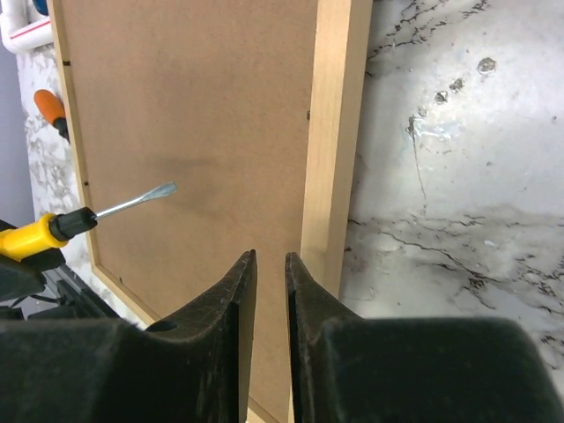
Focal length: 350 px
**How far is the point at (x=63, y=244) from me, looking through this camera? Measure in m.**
0.179 meters

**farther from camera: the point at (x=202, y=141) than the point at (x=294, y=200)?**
Yes

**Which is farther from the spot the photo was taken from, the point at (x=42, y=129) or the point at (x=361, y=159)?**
The point at (x=42, y=129)

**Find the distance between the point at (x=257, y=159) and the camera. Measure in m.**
0.186 meters

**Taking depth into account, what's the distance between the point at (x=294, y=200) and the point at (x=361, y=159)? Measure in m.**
0.039 meters

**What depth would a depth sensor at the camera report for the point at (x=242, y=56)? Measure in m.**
0.179 meters

